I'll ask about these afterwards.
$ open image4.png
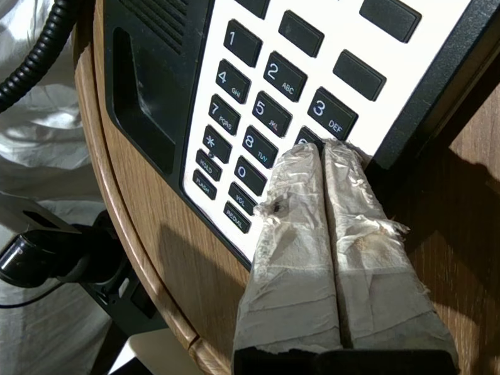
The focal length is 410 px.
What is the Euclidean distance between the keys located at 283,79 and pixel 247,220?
Roughly 6.7 centimeters
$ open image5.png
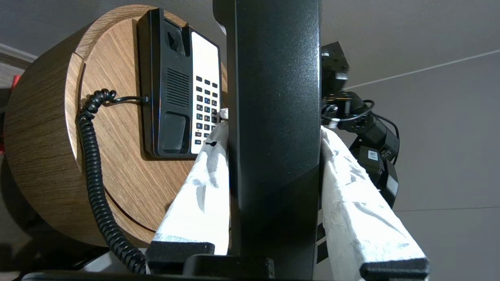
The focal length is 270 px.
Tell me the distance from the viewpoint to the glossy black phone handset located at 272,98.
Roughly 9.6 centimeters
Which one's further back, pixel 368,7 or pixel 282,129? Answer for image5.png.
Pixel 368,7
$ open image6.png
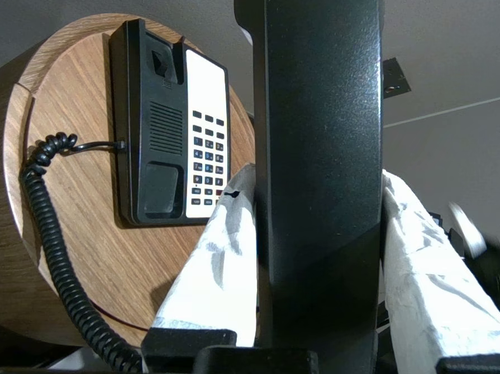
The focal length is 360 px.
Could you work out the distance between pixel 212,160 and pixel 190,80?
Roughly 9.8 centimeters
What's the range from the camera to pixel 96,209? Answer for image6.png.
Roughly 37.7 centimeters
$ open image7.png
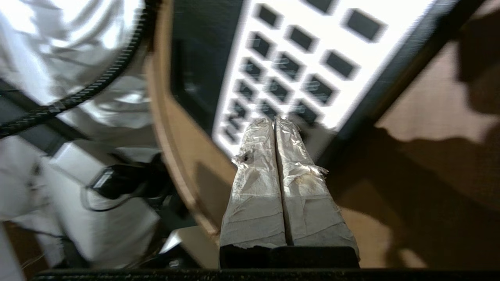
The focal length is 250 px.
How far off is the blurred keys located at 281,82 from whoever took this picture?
Roughly 13.0 centimeters
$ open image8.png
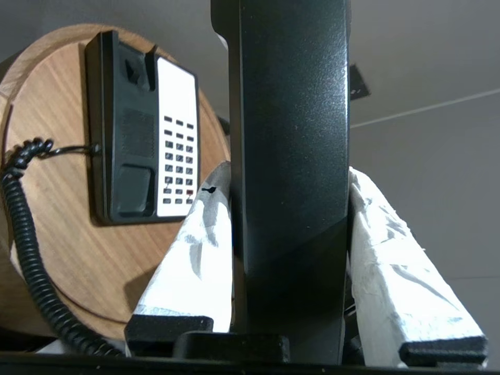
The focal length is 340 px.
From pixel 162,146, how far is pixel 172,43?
Roughly 28.5 centimeters
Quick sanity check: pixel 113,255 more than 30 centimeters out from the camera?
Yes
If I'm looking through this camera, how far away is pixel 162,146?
Roughly 42.1 centimeters
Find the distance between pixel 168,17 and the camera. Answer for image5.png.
Roughly 42.8 centimeters
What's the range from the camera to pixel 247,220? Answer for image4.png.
Roughly 17.0 centimeters
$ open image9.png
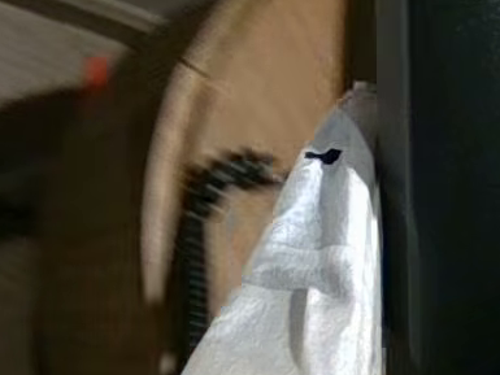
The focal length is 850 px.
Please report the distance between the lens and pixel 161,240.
Roughly 39.8 centimeters
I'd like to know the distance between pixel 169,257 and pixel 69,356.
Roughly 9.3 centimeters
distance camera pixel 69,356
Roughly 45.3 centimeters
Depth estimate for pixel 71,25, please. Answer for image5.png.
Roughly 59.7 centimeters
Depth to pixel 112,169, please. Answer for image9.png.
Roughly 42.9 centimeters
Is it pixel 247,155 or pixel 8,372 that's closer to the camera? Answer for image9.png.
Pixel 247,155
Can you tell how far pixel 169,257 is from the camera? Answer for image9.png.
Roughly 39.7 centimeters
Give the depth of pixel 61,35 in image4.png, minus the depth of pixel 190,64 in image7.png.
6.4 centimeters
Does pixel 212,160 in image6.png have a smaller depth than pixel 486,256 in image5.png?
Yes
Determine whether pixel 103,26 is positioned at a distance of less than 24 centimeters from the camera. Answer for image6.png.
No
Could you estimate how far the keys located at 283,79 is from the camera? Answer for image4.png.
Roughly 12.4 centimeters
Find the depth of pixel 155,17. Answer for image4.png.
Roughly 16.0 centimeters
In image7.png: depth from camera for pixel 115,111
Roughly 54.9 centimeters
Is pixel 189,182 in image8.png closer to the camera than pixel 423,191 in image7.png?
No
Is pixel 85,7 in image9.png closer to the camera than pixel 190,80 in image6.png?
No
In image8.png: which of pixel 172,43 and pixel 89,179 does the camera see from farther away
Pixel 172,43
